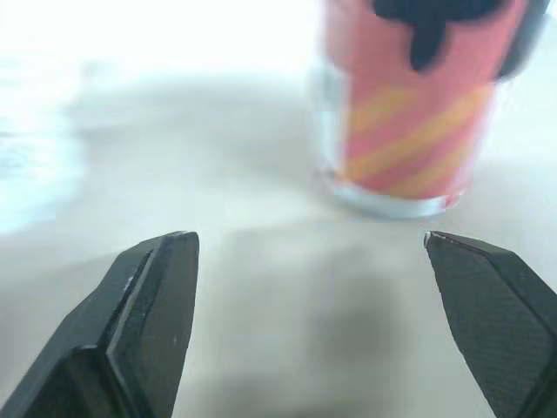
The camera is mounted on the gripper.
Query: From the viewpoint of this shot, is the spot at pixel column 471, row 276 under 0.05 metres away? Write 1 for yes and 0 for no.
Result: 0
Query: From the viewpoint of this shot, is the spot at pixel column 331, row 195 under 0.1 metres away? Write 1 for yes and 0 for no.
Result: 0
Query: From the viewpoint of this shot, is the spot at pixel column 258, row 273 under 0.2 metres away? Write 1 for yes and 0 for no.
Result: 1
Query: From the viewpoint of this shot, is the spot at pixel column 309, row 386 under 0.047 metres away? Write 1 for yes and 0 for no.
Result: 0
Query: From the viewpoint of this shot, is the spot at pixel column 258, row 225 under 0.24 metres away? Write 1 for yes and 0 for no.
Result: 1
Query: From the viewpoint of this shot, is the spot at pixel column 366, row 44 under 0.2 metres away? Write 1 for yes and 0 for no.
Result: 1
